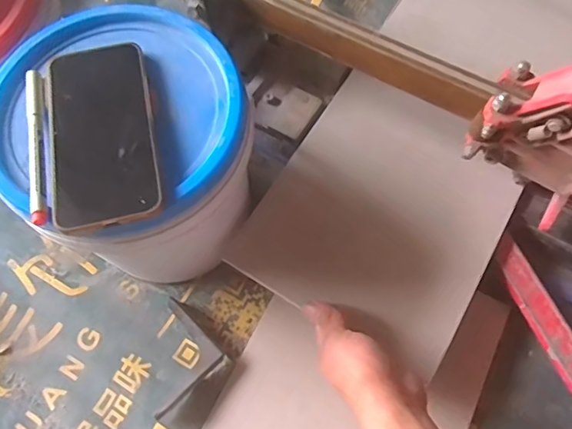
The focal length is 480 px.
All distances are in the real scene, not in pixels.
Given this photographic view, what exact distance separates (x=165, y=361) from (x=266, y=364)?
0.343ft

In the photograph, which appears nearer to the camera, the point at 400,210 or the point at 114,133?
the point at 114,133

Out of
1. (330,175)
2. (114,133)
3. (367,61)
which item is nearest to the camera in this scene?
(114,133)

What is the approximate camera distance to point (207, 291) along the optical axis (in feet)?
1.74

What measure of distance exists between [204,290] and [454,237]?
27.0 cm

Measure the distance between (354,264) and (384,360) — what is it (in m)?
0.12

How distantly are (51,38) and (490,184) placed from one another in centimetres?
43.7

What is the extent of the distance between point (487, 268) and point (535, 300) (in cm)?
5.3

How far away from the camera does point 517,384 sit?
48.4 centimetres

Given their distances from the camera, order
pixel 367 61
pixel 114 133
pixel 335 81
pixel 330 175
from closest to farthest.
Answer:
pixel 114 133 → pixel 367 61 → pixel 330 175 → pixel 335 81

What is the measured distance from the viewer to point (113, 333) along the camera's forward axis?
509 millimetres

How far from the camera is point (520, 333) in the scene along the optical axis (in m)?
0.50

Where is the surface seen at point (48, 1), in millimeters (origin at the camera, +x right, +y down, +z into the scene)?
(-225, -201, 458)

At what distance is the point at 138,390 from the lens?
492 mm

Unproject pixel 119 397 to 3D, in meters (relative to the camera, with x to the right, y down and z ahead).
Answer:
(-0.170, 0.186, 0.495)

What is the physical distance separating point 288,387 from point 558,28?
548 millimetres

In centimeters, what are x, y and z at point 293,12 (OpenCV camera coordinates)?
(0.7, -19.8, 47.5)

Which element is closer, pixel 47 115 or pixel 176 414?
pixel 47 115

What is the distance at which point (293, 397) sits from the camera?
0.48 meters

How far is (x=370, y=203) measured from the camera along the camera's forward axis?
1.667 ft

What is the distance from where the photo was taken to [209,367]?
47.7 centimetres

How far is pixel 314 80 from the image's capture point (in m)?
0.58

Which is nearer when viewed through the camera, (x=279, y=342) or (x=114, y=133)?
(x=114, y=133)
